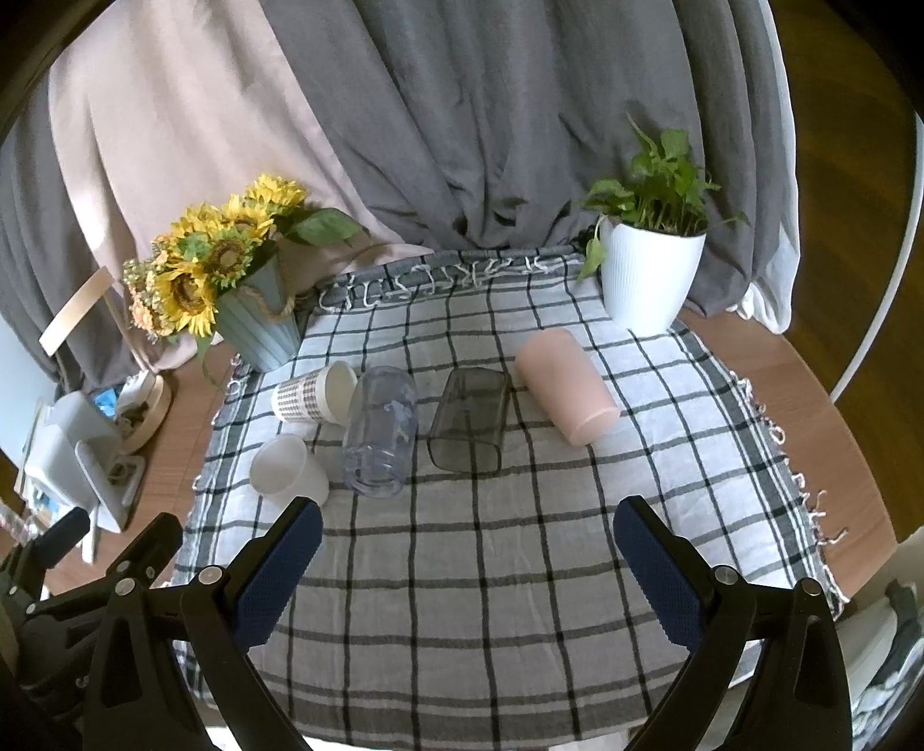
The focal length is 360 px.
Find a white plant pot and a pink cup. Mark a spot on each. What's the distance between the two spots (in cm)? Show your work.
White plant pot: pixel (649, 270), depth ≈ 35.3 cm
Pink cup: pixel (556, 371), depth ≈ 33.1 cm
Difference across the image ≈ 17.5 cm
Depth difference = 35.3 - 33.1 = 2.2 cm
Straight-line distance = √(difference across the image² + depth difference²) = √(17.5² + 2.2²) = 17.6 cm
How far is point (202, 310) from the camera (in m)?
0.312
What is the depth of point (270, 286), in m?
0.406
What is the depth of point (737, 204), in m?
0.310
